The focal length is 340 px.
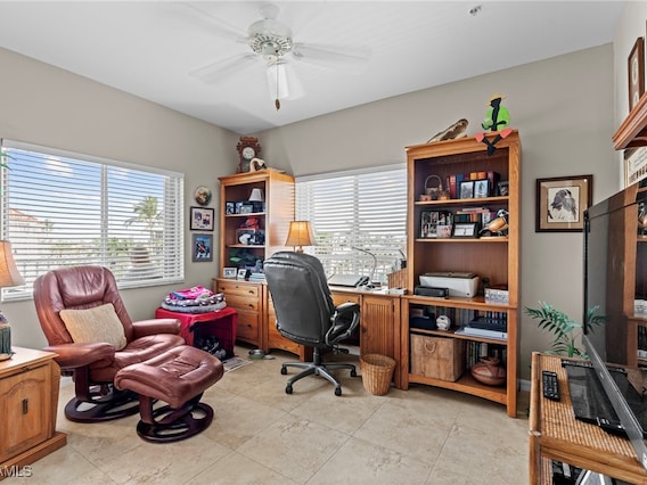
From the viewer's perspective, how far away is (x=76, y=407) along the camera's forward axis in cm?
244

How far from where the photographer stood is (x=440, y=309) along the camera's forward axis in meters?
2.93

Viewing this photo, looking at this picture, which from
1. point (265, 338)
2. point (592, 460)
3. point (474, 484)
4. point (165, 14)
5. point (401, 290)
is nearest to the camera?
point (592, 460)

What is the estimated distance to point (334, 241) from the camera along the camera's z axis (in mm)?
3895

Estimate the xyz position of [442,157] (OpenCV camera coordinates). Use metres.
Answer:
(1.03, -0.74, 2.98)

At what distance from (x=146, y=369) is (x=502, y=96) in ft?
11.1

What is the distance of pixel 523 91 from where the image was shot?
9.38ft

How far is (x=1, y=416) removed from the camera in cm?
174

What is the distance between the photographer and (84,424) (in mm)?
2244

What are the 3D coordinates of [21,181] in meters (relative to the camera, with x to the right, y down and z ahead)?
(-2.40, -0.48, 2.67)

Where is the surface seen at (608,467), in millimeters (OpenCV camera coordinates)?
(752, 594, 916)

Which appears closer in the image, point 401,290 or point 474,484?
point 474,484

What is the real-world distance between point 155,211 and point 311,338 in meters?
2.23

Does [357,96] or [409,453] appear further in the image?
[357,96]

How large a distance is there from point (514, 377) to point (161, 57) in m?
3.60

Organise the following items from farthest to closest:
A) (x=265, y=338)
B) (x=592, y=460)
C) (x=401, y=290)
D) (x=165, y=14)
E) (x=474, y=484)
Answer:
1. (x=265, y=338)
2. (x=401, y=290)
3. (x=165, y=14)
4. (x=474, y=484)
5. (x=592, y=460)

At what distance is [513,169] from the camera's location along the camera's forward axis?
2.53 metres

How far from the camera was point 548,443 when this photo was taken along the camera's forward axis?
1022 millimetres

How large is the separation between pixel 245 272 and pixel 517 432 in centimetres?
295

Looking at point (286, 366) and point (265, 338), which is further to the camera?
point (265, 338)

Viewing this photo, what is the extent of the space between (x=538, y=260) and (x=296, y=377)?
219cm

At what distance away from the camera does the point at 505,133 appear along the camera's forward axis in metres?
2.48

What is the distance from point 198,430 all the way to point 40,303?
143 cm
